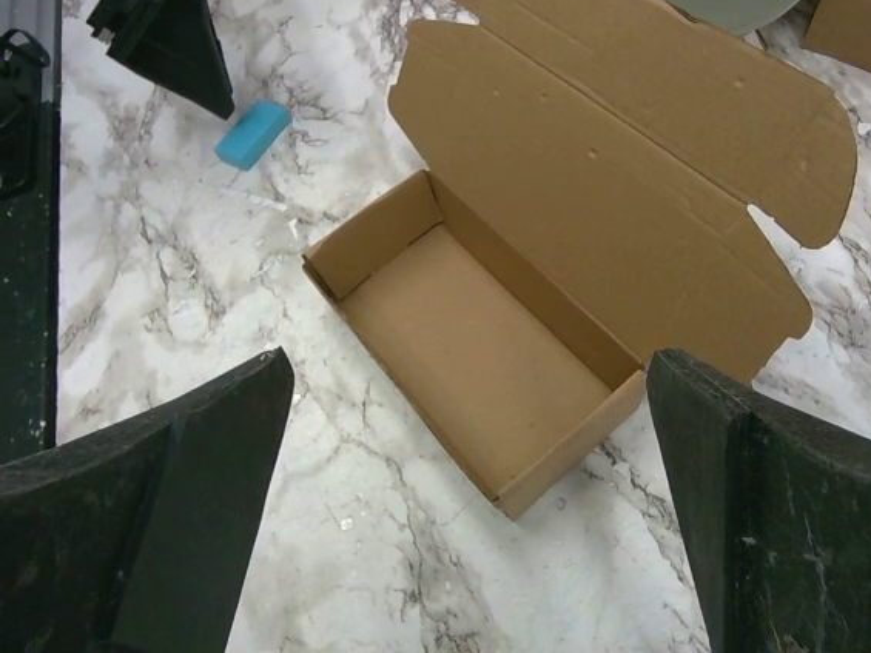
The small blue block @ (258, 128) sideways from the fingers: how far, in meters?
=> left 0.173 meters
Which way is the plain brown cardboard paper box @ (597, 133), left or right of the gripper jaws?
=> right
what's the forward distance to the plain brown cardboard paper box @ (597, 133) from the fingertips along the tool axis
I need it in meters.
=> 0.151 meters
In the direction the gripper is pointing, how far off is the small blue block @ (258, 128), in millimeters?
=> 315 millimeters
